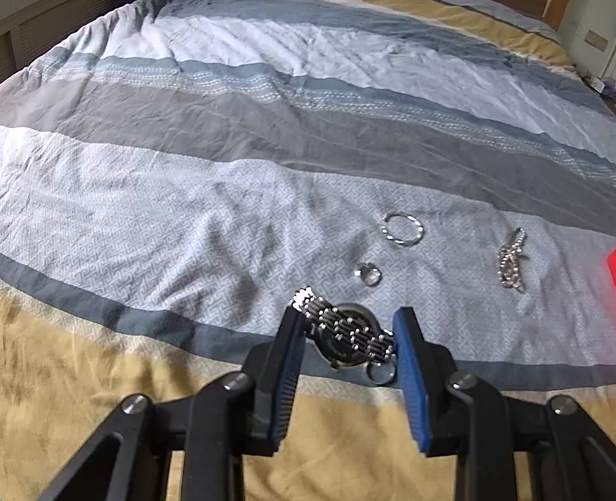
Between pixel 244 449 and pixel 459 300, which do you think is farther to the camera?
pixel 459 300

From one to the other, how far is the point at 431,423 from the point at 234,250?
0.224 meters

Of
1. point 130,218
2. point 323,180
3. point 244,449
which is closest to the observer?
point 244,449

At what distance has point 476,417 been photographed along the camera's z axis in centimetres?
6.4

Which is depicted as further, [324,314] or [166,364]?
[166,364]

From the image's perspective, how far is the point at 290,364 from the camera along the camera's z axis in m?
0.093

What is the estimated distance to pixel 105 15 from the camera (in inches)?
24.76

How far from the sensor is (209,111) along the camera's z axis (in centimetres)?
40.5

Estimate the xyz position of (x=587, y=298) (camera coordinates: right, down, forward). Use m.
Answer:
(0.288, 0.057, 0.267)

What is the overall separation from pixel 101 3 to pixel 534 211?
1.901 m

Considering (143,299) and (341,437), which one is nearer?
(341,437)

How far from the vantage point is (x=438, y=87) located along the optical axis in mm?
548

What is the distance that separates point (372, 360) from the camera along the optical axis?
0.111 metres

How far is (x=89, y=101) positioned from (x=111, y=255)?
1.041 feet

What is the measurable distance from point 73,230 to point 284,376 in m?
0.282

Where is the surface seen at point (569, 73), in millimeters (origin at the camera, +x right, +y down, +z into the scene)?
(1007, -687, 915)

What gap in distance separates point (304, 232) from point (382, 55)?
1.751ft

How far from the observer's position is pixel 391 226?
12.07 inches

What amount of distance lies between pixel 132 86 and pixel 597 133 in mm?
993

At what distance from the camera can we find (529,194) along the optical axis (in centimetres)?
36.4

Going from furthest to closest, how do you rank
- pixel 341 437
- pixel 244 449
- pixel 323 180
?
pixel 323 180 → pixel 341 437 → pixel 244 449

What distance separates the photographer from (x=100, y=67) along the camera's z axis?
48.1 centimetres

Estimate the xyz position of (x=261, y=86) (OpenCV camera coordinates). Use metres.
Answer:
(-0.074, -0.237, 0.458)
